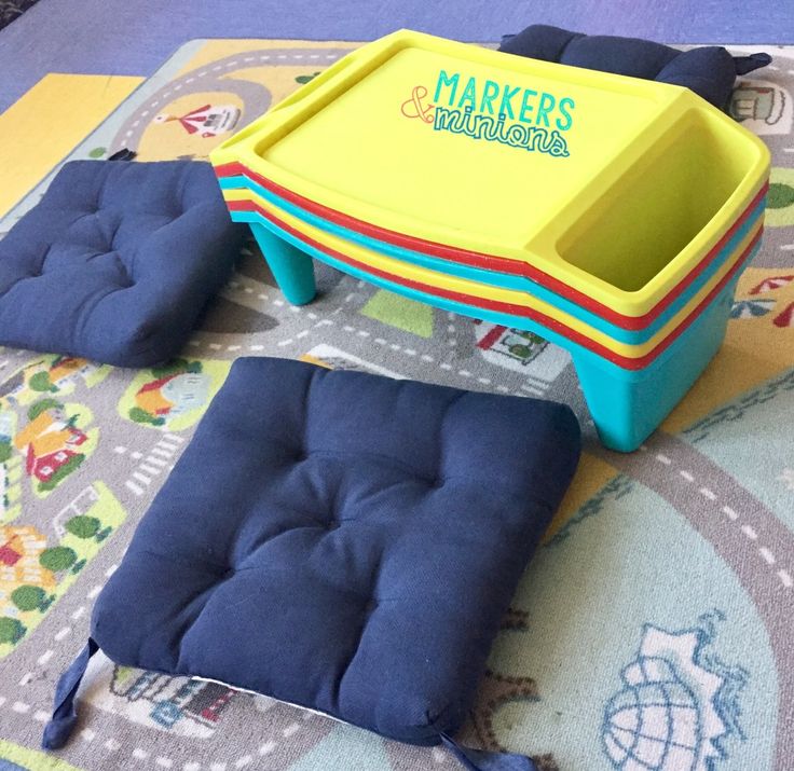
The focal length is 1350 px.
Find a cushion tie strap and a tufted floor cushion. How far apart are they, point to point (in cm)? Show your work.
Cushion tie strap: at (67, 700), depth ≈ 114.0 cm
Tufted floor cushion: at (343, 544), depth ≈ 112.2 cm
Difference in the image plane ≈ 27.1 cm
Depth difference = 114.0 - 112.2 = 1.8 cm
Distance = √(difference in the image plane² + depth difference²) = √(27.1² + 1.8²) = 27.2 cm
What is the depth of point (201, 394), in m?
1.38
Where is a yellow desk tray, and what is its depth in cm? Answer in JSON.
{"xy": [514, 161], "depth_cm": 123.7}
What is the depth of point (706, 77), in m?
1.48
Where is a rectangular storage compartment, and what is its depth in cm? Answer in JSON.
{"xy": [658, 203], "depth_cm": 121.6}
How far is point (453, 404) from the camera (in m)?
1.21
